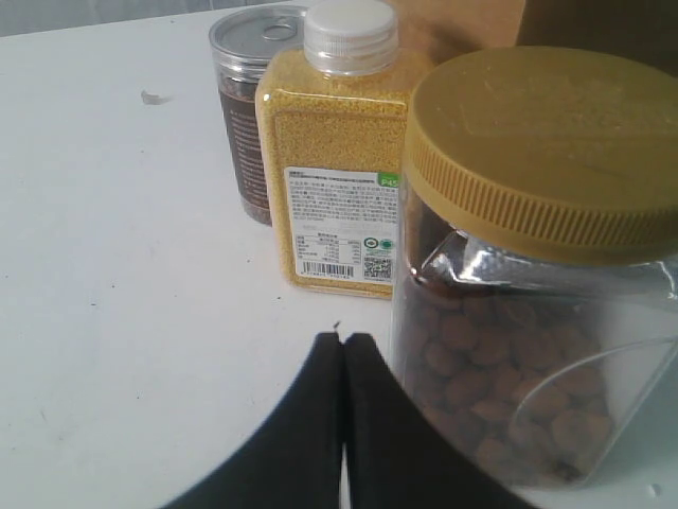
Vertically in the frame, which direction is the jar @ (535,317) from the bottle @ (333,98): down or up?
down

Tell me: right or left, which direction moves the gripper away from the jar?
left

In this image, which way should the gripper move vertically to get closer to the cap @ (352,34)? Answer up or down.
up

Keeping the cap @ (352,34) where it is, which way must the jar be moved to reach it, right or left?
left

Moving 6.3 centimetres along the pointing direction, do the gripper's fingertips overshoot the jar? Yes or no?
yes

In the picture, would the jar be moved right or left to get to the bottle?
left

